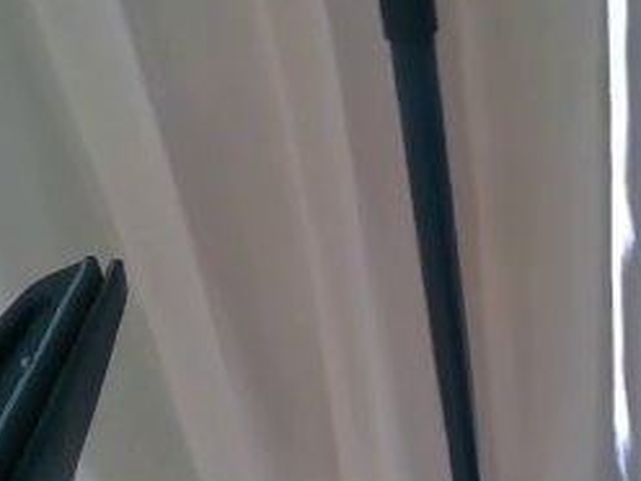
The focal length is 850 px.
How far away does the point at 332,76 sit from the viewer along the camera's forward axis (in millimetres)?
695

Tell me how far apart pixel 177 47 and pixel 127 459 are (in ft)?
1.61

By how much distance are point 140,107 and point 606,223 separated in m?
0.41

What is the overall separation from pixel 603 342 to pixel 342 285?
250 mm

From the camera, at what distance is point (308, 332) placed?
88.4 cm

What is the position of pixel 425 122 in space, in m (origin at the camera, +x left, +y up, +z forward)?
(-0.054, 0.060, 0.441)

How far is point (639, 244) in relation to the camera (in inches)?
28.59

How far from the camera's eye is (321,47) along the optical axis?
2.260 ft

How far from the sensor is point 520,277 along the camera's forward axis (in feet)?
2.47

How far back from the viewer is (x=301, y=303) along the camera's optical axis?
0.87 m

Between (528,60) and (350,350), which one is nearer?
(528,60)

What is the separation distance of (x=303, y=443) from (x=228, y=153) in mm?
368

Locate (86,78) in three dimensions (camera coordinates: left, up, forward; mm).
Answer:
(196, 135, 738)

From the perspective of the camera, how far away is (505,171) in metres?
0.71

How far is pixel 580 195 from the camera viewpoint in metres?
0.70

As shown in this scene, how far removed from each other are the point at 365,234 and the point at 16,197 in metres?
0.33

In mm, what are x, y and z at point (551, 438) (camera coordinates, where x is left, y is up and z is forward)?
(-234, -199, 829)

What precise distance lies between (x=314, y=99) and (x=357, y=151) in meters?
0.06

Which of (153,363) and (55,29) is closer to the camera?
(55,29)

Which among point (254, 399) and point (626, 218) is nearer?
point (626, 218)

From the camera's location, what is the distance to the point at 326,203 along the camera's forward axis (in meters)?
0.77
